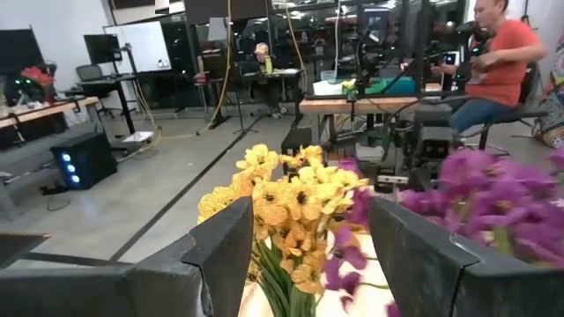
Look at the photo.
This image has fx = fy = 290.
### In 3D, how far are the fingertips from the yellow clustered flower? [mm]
102 mm

